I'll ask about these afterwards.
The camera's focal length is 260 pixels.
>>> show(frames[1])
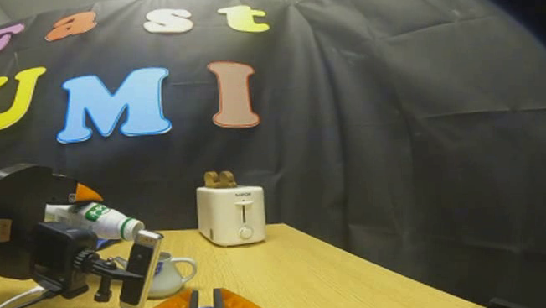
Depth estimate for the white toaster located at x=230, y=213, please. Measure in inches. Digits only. 21.7
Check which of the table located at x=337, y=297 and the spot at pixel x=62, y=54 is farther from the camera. spot at pixel x=62, y=54
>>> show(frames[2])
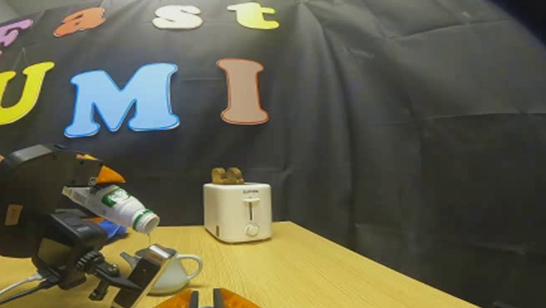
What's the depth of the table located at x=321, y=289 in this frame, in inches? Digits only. 12.2
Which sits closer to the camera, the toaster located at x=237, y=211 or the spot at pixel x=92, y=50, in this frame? toaster located at x=237, y=211
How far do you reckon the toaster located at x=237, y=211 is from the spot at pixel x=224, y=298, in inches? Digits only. 17.8
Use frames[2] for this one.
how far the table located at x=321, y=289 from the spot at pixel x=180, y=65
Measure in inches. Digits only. 32.0
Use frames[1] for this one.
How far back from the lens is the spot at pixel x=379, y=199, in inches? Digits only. 30.4
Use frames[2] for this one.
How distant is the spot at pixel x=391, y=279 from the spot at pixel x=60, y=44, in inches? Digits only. 50.7
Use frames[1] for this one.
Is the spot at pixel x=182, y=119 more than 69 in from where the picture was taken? No
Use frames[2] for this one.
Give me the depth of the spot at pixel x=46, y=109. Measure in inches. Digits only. 23.2
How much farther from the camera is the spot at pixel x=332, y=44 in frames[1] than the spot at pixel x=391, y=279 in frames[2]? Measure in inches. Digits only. 23.8
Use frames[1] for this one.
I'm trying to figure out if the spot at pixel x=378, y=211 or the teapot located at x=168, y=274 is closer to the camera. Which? teapot located at x=168, y=274
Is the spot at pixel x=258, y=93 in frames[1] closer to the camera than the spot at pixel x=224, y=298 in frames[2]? No
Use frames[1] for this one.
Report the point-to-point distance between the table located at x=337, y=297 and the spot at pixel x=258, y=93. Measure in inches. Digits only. 29.6
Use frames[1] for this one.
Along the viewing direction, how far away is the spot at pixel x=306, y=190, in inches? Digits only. 32.8
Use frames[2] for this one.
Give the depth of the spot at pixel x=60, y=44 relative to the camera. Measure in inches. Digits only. 25.4
